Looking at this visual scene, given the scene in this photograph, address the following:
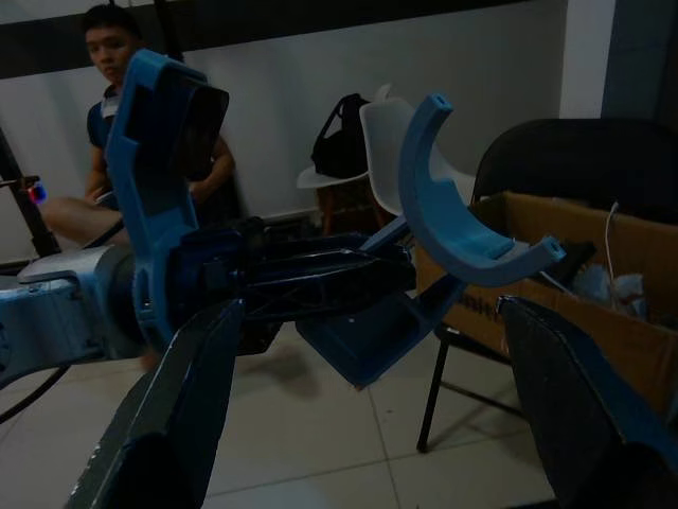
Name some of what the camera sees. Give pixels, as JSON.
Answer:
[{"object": "person", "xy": [106, 73]}]

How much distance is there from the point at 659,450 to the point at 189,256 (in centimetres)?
15.4

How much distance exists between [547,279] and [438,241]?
0.575 m

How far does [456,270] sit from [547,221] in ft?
2.687

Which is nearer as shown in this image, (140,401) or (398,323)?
(140,401)

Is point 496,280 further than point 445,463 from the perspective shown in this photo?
No

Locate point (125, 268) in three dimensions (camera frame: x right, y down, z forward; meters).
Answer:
(-0.099, 0.011, 0.199)

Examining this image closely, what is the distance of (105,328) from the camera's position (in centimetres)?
19.0

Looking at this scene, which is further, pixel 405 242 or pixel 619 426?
pixel 405 242

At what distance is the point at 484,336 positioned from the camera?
74.6 cm

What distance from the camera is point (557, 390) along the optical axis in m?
0.080

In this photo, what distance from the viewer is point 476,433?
970 mm

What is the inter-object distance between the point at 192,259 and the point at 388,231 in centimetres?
7.8

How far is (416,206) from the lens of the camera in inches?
5.28

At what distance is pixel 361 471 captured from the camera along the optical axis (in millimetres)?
939

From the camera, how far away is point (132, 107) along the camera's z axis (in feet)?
0.516

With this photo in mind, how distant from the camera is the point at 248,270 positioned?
16.4 centimetres

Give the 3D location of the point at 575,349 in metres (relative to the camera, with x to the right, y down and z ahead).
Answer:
(0.044, 0.019, 0.079)
